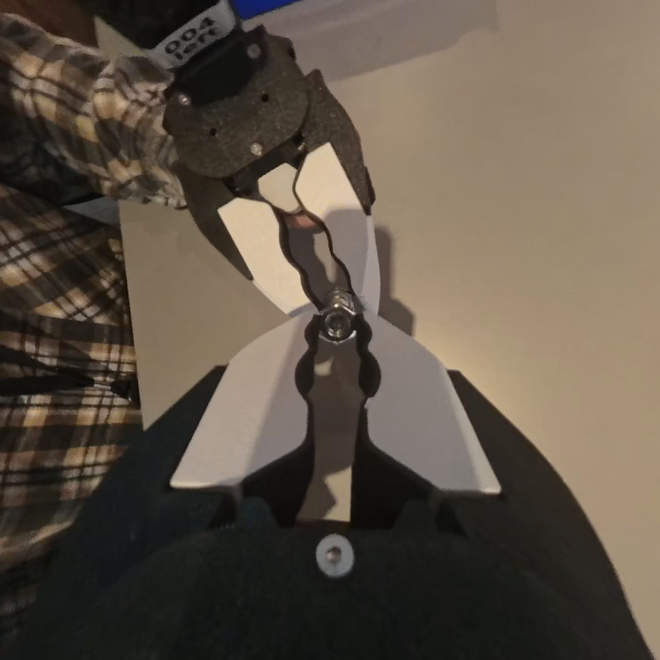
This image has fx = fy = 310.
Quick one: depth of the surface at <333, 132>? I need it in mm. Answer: 158 mm.
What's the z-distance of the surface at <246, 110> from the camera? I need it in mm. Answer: 156 mm.
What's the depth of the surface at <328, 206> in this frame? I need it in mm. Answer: 163 mm.
